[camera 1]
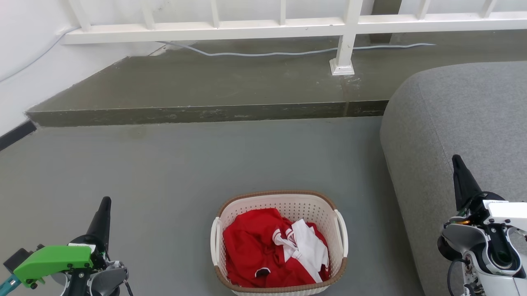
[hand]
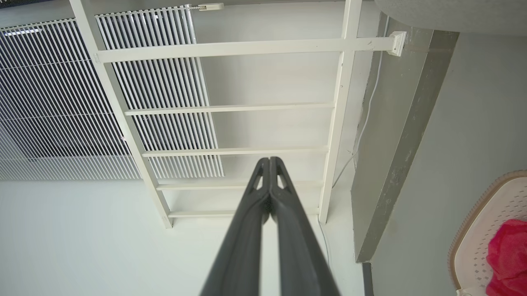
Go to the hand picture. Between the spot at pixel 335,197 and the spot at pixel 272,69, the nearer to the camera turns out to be the spot at pixel 272,69.
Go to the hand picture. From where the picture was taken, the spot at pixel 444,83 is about 54 centimetres away.
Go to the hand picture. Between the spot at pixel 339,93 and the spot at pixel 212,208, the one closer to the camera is the spot at pixel 339,93.
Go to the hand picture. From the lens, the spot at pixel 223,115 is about 104 centimetres away.
